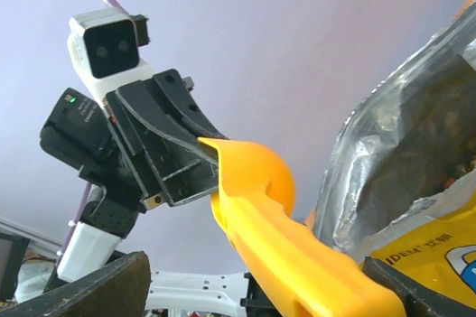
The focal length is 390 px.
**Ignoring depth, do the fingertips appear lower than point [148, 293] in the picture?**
no

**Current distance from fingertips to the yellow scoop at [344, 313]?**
6.5 cm

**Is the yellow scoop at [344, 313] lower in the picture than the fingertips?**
yes

